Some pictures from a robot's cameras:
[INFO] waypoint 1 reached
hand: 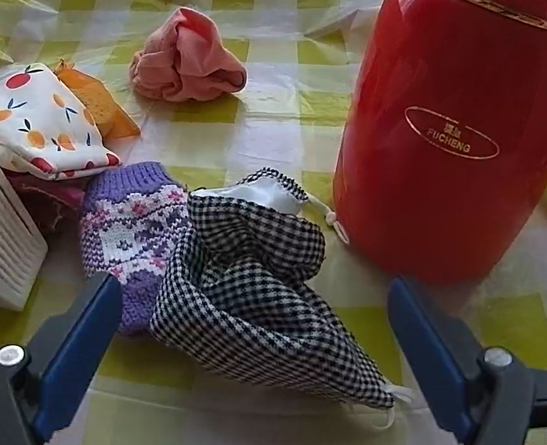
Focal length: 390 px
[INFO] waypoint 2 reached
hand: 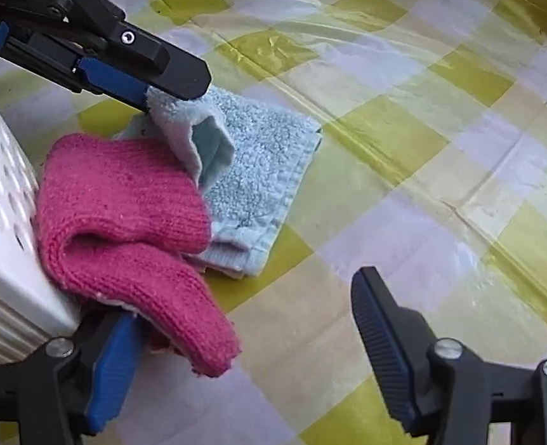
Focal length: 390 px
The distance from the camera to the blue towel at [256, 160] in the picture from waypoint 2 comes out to 6.8 in.
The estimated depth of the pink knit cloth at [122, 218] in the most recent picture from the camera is 4.4 in.
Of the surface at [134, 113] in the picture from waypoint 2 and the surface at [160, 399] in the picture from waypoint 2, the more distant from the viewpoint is the surface at [134, 113] in the picture from waypoint 2.
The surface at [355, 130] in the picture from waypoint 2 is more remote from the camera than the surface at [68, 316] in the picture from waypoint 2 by 4.9 in.
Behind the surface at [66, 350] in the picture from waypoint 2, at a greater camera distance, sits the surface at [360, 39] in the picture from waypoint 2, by 7.6 in.
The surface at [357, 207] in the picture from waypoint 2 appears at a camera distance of 7.2 in.
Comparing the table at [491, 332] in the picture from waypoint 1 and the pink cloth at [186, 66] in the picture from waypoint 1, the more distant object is the pink cloth.
